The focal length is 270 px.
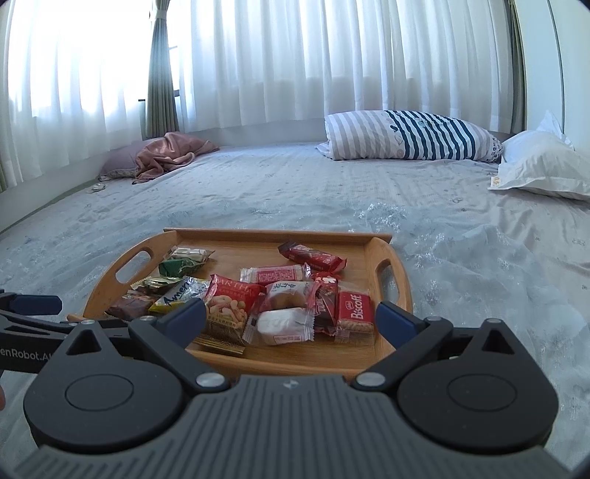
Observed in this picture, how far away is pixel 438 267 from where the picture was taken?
0.32 metres

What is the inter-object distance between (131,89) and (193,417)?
180.4 centimetres

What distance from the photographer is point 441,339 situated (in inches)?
2.88

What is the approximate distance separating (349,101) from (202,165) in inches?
36.15

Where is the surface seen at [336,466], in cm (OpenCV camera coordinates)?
(0.7, 3.8, 3.3)

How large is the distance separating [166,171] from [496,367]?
1.27m

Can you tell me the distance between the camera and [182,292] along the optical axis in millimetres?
293

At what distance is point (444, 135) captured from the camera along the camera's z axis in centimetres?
110.2

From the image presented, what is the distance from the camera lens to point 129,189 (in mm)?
910

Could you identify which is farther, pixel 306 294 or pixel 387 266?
pixel 387 266

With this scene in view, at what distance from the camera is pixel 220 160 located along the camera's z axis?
1.28m

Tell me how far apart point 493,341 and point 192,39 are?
2.01 m

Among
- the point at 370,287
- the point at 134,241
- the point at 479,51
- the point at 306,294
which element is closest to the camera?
the point at 306,294

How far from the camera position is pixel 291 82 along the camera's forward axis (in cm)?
147.7

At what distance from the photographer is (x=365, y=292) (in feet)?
0.97

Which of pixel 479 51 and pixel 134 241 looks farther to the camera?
pixel 479 51

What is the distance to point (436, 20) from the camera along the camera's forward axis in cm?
111.1

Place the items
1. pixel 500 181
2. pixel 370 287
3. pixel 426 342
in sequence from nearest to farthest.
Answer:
pixel 426 342 → pixel 370 287 → pixel 500 181

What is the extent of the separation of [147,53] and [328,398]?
200.4 cm

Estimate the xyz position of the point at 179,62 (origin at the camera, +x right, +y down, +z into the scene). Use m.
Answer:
(-0.759, -1.160, 1.463)

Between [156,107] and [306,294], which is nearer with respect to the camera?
[306,294]

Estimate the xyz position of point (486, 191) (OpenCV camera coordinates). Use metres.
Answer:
(0.582, -0.133, 0.672)

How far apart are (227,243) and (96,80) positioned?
1357 mm
